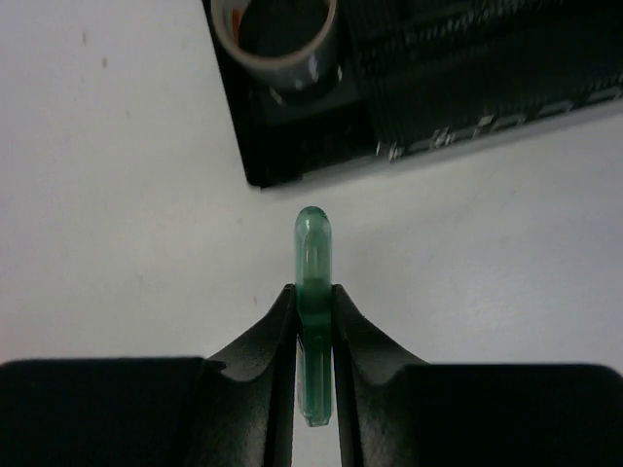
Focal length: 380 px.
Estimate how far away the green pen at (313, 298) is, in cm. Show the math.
True size ≈ 8.1 cm
Edges: (313, 206), (313, 426)
Size in pixels = 426 − 206 = 220 px
Distance = focal length × true size / size in pixels = 380 × 8.1 / 220 = 14.0 cm
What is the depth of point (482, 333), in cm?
28.5
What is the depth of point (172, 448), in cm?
3.0
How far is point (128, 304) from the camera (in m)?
0.326
